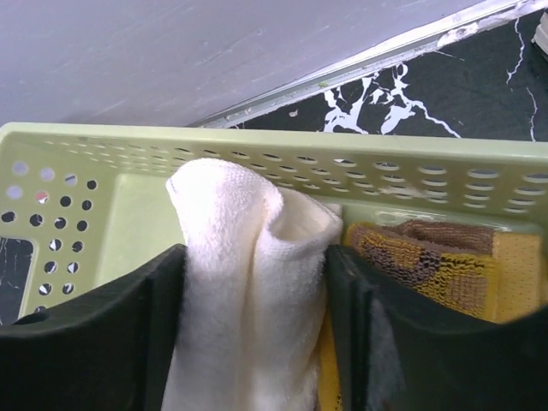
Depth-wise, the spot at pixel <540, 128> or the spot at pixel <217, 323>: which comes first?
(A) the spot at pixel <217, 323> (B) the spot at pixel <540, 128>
A
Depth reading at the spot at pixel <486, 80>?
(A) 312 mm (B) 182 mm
B
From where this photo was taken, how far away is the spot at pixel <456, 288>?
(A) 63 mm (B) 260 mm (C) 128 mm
C
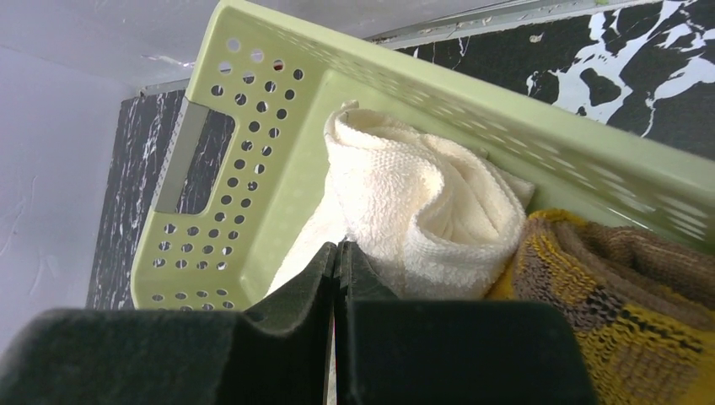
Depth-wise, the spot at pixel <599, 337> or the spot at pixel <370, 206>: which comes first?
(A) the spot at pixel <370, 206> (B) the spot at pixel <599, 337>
B
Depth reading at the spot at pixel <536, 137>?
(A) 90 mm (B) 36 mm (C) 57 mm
A
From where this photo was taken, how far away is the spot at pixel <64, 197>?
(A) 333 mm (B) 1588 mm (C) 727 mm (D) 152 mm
C
